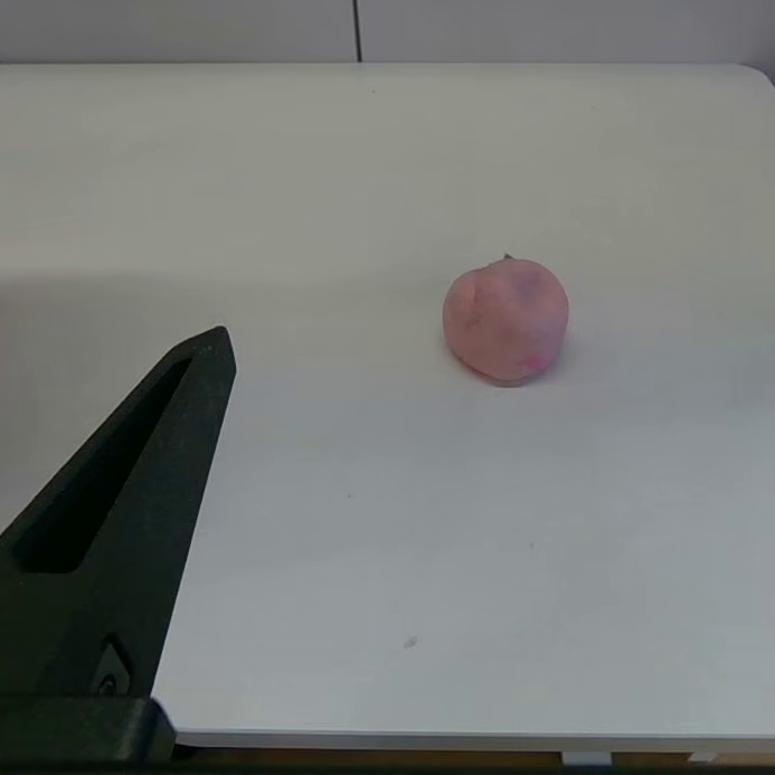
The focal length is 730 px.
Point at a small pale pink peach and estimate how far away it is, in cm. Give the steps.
Location: (503, 319)
Endpoints: (493, 383), (515, 259)
Size in pixels = √((515 − 493)² + (383 − 259)²) = 126 px
Actual size ≈ 6.7 cm
Distance = focal length × actual size ÷ size in pixels = 730 × 6.7 ÷ 126 = 38.8 cm
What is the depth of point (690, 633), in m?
0.291
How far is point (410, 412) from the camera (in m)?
0.381
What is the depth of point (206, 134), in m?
0.607
